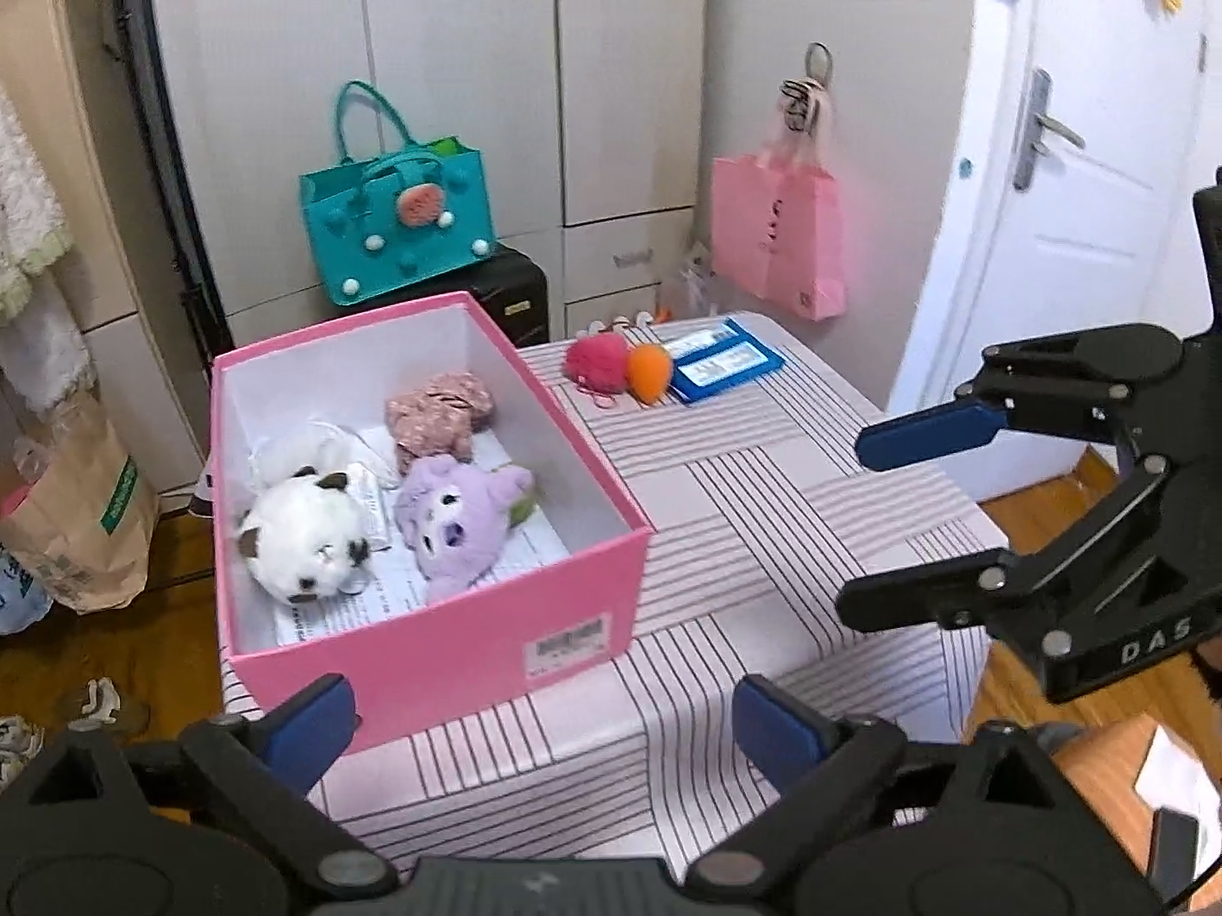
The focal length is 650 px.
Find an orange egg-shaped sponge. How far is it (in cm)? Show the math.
Location: (649, 364)
Edges: (650, 344), (650, 404)
Size in pixels = 404 − 344 = 60 px
Physical size ≈ 5.4 cm
Depth = focal length × physical size ÷ size in pixels = 650 × 5.4 ÷ 60 = 58.5 cm
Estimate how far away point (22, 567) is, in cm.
90.1
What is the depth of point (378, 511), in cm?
44.1
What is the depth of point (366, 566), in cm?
43.4
